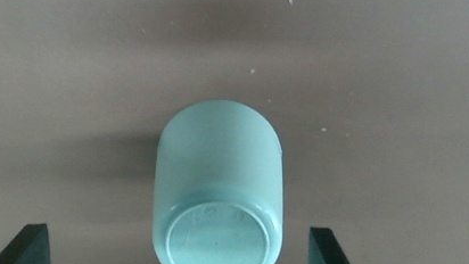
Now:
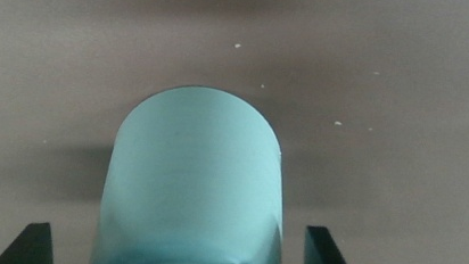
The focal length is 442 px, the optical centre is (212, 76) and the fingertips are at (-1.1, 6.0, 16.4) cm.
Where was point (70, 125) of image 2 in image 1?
[126, 126]
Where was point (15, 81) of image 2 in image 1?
[89, 92]
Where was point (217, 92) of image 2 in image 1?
[237, 105]
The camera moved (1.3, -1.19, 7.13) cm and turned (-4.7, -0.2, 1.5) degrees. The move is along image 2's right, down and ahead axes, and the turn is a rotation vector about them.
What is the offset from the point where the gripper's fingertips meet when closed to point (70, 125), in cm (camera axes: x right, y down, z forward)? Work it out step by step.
Same point in image 1: (126, 126)
Lens distortion: small
Corrected for the turn = (126, 126) rotated by (4.7, 0.2, -1.5) degrees = (129, 92)
Parallax in x = 129 - 70 = 59 px
Pixels from centre = 129 - 212 = -83 px
Depth = (focal length · move right - pixels from centre · move ahead) / parallax = (442 · 1.3 - (-83) · 7.13) / 59 = (574.6 - (-591.79)) / 59 = 1166.39 / 59 = 19.8 cm
Right of the camera = (x - centre x) · depth / focal length = (70 - 212) · 19.8 / 442 = -6.4 cm
Down from the camera = (y - centre y) · depth / focal length = (125 - 76) · 19.8 / 442 = 2.2 cm
From the fingertips = (right, down, depth) - fingertips = (-6.4, 2.2, 19.8) - (-1.1, 6.0, 16.4) = (-5.3, -3.8, 3.4) cm
Between the fingers? no
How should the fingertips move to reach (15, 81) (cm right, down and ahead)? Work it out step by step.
Same point in image 1: (89, 92)
Lens distortion: small
Corrected for the turn = (89, 92) rotated by (4.7, 0.2, -1.5) degrees = (91, 59)
Parallax in x = 91 - 15 = 76 px
Pixels from centre = 91 - 212 = -121 px
Depth = (focal length · move right - pixels from centre · move ahead) / parallax = (442 · 1.3 - (-121) · 7.13) / 76 = (574.6 - (-862.73)) / 76 = 1437.33 / 76 = 18.9 cm
Right of the camera = (x - centre x) · depth / focal length = (15 - 212) · 18.9 / 442 = -8.4 cm
Down from the camera = (y - centre y) · depth / focal length = (81 - 76) · 18.9 / 442 = 0.2 cm
From the fingertips = (right, down, depth) - fingertips = (-8.4, 0.2, 18.9) - (-1.1, 6.0, 16.4) = (-7.3, -5.8, 2.5) cm
Between the fingers? no
